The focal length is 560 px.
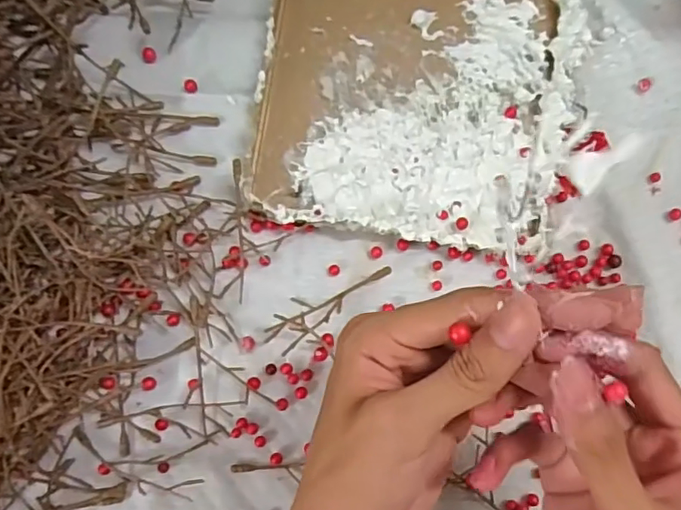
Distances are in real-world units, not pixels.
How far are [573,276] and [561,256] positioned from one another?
0.015 meters

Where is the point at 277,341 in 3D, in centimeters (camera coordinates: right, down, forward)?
(-3.6, 5.3, 33.7)

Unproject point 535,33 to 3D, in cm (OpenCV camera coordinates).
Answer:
(13.0, -14.5, 38.4)

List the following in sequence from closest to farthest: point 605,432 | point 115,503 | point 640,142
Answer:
point 605,432
point 115,503
point 640,142

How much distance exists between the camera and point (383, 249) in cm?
35.4

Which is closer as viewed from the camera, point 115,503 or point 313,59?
point 115,503

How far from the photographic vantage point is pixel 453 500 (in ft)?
1.034

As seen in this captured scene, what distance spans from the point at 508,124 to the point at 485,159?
0.027 metres

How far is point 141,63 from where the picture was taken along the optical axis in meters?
0.394

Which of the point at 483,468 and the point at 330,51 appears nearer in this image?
the point at 483,468

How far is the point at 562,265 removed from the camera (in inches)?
13.62

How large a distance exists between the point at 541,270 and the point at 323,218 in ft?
0.459

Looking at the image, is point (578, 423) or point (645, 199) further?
point (645, 199)

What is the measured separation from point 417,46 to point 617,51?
13.4cm

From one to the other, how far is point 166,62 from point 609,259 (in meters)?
0.308

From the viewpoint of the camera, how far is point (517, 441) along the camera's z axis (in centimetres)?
20.6

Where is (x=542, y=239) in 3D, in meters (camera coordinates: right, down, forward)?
(0.126, -0.009, 0.342)

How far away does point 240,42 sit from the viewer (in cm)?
39.6

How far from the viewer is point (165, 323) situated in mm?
348

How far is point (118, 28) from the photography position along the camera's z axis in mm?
397

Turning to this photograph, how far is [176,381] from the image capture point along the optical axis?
0.342m

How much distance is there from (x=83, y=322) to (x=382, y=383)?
7.92 inches

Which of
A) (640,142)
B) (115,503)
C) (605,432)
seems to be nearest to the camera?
(605,432)
